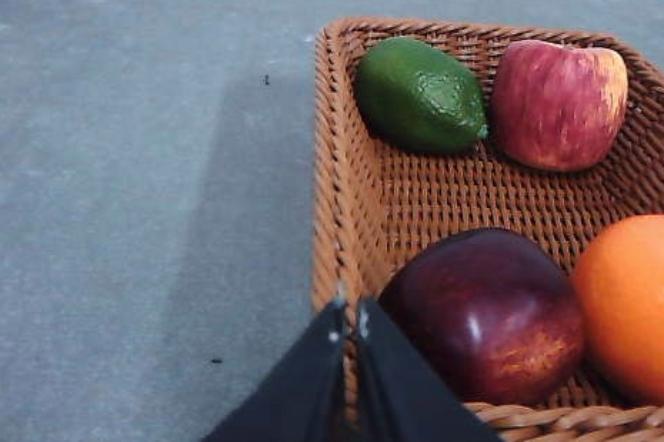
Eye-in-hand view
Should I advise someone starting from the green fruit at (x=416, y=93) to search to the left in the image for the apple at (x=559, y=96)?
no

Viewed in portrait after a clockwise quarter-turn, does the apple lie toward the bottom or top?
bottom

